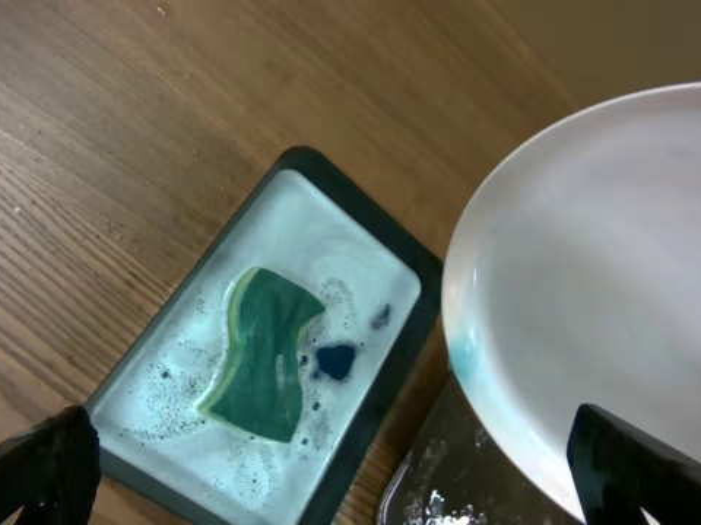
Looking at this photo, is pixel 133,445 or pixel 438,368 farther from where the picture was taken? Return JSON. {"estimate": "pixel 438,368"}
Compute the depth of pixel 28,385 in camera coordinates. In centimeters, please. No need to be exact. Return JSON. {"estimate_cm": 29}
Point to the sponge dish, then give the depth in centimeters. Return JSON. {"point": [158, 394], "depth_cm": 33}
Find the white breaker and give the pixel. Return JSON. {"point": null}
Can you see the green sponge? Return JSON. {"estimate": true}
what is distance of the held plate at pixel 656,277 to the camera
In centimeters, please. No need to be exact. Return JSON. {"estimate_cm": 19}
